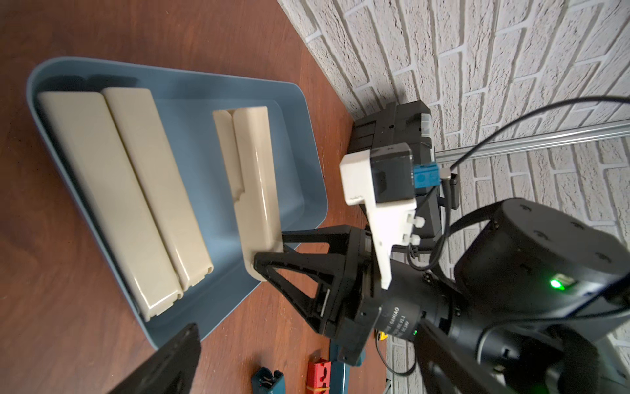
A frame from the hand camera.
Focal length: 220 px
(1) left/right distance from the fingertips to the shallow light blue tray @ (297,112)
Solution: left: 2.1 centimeters
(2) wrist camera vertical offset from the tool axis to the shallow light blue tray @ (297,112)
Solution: up: 5.1 centimeters
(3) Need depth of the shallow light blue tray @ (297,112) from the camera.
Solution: 33.0 centimeters
